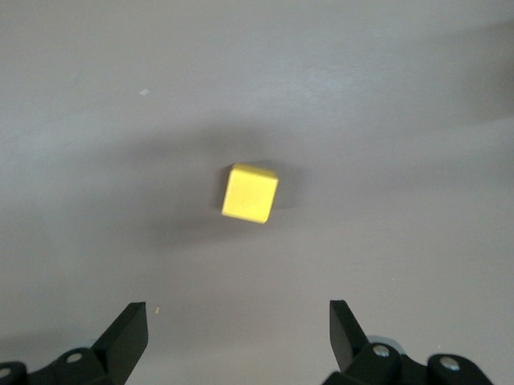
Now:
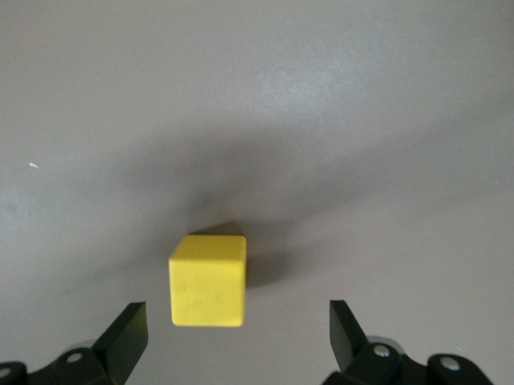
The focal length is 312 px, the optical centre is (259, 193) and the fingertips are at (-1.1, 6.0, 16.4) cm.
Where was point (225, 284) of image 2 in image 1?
[263, 191]
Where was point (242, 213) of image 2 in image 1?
[277, 156]
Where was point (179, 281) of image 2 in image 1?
[235, 185]
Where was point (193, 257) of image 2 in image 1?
[248, 170]
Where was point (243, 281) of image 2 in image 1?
[274, 193]
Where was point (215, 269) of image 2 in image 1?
[260, 181]
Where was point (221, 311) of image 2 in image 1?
[256, 209]
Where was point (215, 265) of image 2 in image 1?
[261, 178]
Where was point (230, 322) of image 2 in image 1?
[260, 219]
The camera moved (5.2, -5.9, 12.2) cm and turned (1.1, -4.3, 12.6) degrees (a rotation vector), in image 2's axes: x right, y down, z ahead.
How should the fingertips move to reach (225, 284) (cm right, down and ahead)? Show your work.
In image 1: (263, 191)
Lens distortion: small
Without the rotation = (263, 191) rotated by (-1.1, 4.3, -12.6) degrees = (286, 194)
Disparity in y = 194 - 284 = -90 px
Pixels from centre = 194 - 193 = 1 px
Depth = (focal length * move down - pixels from centre * move ahead) / disparity = (312 * (-5.9) - 1 * 12.2) / (-90) = (-1840.8 - 12.2) / (-90) = -1853 / (-90) = 20.6 cm
Right of the camera = (x - centre x) * depth / focal length = (225 - 259) * 20.6 / 312 = -2.2 cm
Down from the camera = (y - centre y) * depth / focal length = (284 - 193) * 20.6 / 312 = 6.0 cm
Offset = (right, down, depth) - fingertips = (-2.2, 6.0, 20.6) - (-1.1, 6.0, 16.4) = (-1.1, 0.0, 4.2) cm
Between the fingers? no
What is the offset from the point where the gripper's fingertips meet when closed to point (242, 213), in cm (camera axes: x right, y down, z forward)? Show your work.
In image 1: (277, 156)
Lens distortion: small
Without the rotation = (277, 156) rotated by (-1.1, 4.3, -12.6) degrees = (292, 156)
Disparity in y = 156 - 213 = -57 px
Pixels from centre = 156 - 193 = -37 px
Depth = (focal length * move down - pixels from centre * move ahead) / disparity = (312 * (-5.9) - (-37) * 12.2) / (-57) = (-1840.8 - (-451.4)) / (-57) = -1389.4 / (-57) = 24.4 cm
Right of the camera = (x - centre x) * depth / focal length = (242 - 259) * 24.4 / 312 = -1.3 cm
Down from the camera = (y - centre y) * depth / focal length = (213 - 193) * 24.4 / 312 = 1.6 cm
Offset = (right, down, depth) - fingertips = (-1.3, 1.6, 24.4) - (-1.1, 6.0, 16.4) = (-0.2, -4.4, 8.0) cm
Between the fingers? no
